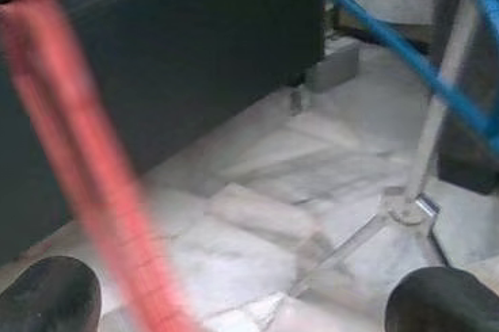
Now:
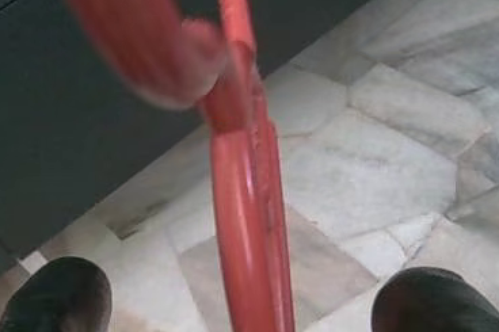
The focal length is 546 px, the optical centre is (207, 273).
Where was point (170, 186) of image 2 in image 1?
hidden
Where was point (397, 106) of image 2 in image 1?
[247, 213]
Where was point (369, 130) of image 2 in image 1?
[225, 232]
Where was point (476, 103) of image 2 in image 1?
[309, 210]
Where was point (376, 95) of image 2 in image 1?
[230, 205]
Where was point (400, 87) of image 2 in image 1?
[249, 199]
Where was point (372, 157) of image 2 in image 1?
[228, 252]
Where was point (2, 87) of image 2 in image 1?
out of view
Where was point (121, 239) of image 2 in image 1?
out of view
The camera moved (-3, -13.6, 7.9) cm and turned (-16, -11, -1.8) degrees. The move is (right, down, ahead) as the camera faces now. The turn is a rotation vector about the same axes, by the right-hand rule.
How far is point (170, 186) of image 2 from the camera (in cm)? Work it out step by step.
In image 1: hidden, so can't triangulate
Depth by eye ≈ 100.5 cm
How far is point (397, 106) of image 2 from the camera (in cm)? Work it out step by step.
In image 1: (247, 213)
Lens distortion: small
Without the rotation = (247, 213) rotated by (16, 11, 1.8) degrees = (368, 47)
Disparity in y = 47 - 106 = -59 px
Pixels from centre = 47 - 273 = -226 px
Depth = (focal length * move down - pixels from centre * move ahead) / disparity = (546 * (-13.6) - (-226) * 7.9) / (-59) = (-7425.6 - (-1785.4)) / (-59) = -5640.2 / (-59) = 95.6 cm
